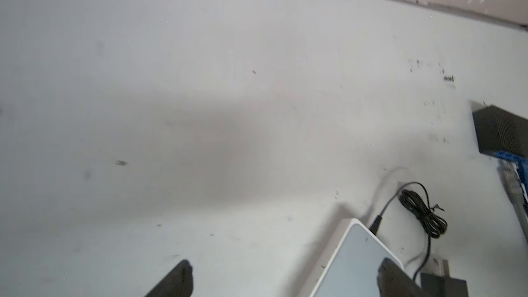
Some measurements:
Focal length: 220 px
hmm, the black lead near (420, 211)... left of my hand or right? Use a full sentence.
=> Relative to the end effector, the black lead near (420, 211) falls on the right.
Along the approach direction, how far is the black lead near (420, 211) past the fingertips (cm)? Use a full sentence.
=> The black lead near (420, 211) lies ahead of the gripper tips, along the gripper axis, by 12.6 cm.
